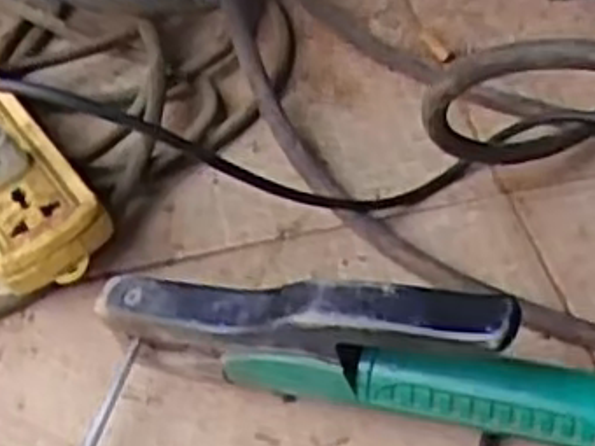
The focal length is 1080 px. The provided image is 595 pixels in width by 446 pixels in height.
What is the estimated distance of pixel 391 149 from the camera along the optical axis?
2.114 feet

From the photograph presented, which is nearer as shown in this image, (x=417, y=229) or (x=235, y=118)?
(x=417, y=229)

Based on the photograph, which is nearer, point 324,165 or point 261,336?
point 261,336

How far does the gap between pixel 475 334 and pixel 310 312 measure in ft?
0.240

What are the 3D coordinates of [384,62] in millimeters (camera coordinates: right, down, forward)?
(57, -106, 705)

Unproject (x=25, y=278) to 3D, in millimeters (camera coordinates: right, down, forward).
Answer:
(-134, 27, 565)

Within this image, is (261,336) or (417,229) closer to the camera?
(261,336)

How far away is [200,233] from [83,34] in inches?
8.90

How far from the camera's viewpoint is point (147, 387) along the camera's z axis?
0.539 metres

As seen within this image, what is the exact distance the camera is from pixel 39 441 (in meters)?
0.524

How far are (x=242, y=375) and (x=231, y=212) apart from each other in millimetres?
131

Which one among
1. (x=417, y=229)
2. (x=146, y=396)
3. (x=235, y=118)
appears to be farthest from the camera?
(x=235, y=118)

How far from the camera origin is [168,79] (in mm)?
707

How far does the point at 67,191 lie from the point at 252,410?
0.495ft

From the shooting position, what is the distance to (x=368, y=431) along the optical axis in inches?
19.74

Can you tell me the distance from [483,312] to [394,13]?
380 millimetres

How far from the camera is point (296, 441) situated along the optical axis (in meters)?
0.505

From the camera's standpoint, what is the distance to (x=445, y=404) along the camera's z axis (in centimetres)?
47.4

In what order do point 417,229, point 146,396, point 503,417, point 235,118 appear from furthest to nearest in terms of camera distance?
point 235,118
point 417,229
point 146,396
point 503,417

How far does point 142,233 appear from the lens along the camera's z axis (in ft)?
2.026

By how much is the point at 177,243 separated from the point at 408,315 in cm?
20.2

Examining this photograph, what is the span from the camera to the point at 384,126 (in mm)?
663

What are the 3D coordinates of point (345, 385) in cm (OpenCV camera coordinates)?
(2.2, 7.1, 48.2)
